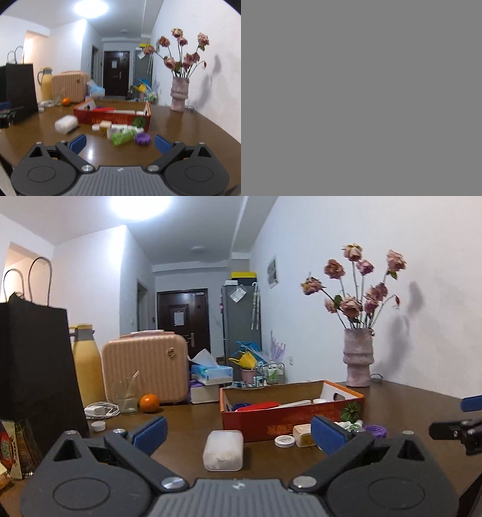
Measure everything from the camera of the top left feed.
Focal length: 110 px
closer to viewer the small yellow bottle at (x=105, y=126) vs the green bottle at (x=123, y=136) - The green bottle.
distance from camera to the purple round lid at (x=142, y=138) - 339 millimeters.
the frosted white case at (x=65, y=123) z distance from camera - 379 millimeters.
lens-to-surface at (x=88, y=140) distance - 356 millimeters.
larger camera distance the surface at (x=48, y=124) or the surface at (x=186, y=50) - The surface at (x=186, y=50).
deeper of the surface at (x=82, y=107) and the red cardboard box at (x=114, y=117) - The surface at (x=82, y=107).
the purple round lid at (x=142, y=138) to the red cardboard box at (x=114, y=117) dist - 145 millimeters.
